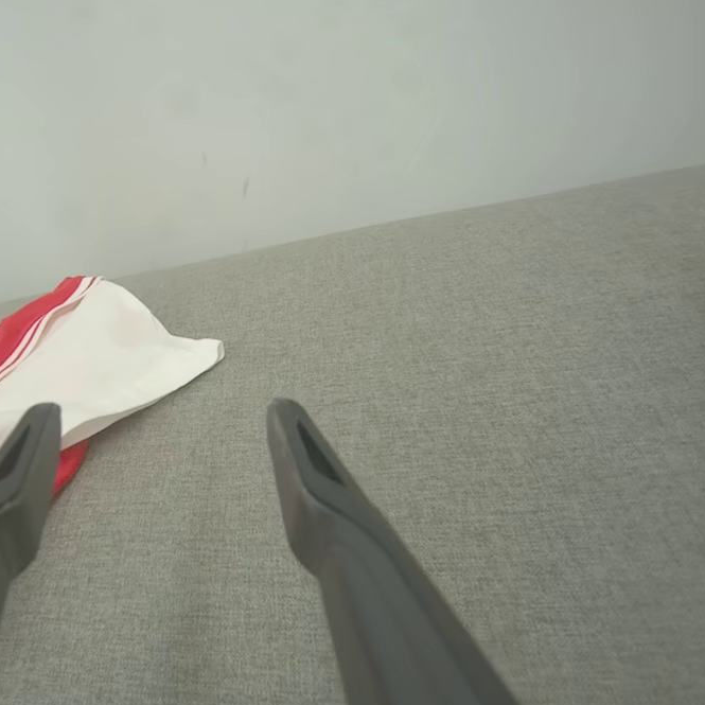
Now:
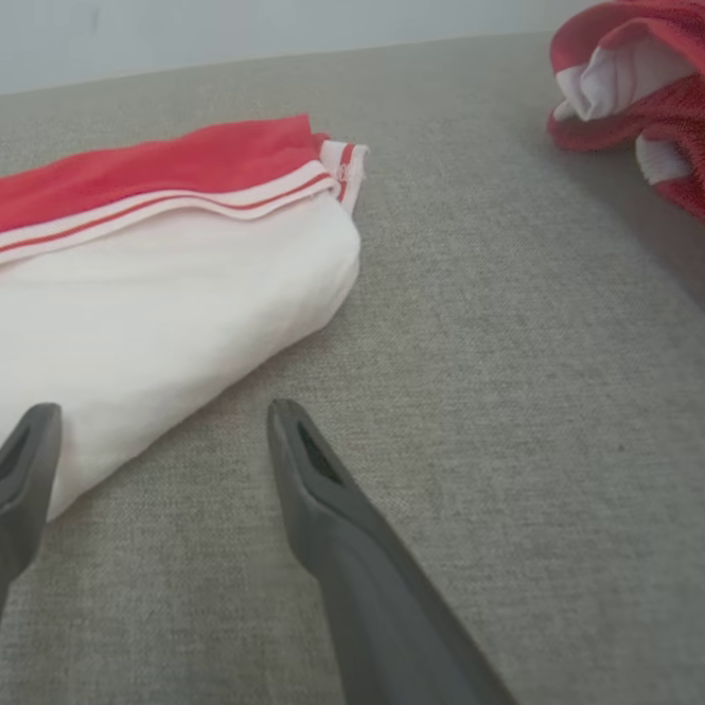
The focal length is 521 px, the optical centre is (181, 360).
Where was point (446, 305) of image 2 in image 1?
[674, 530]
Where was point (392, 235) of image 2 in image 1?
[601, 444]
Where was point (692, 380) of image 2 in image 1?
out of view
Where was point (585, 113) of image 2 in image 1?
out of view
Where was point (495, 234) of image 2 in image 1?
out of view
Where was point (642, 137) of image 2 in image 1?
out of view
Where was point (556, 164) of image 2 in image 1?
out of view
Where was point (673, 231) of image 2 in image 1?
out of view
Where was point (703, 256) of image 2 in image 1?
out of view
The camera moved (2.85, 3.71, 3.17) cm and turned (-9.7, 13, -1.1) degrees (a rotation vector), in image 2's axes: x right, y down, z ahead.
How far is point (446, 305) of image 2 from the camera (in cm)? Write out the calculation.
In image 1: (674, 530)
Lens distortion: too large to triangulate
Estimated depth ≈ 13.7 cm
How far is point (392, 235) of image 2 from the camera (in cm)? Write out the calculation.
In image 1: (601, 444)
Lens distortion: too large to triangulate
Estimated depth ≈ 15.8 cm
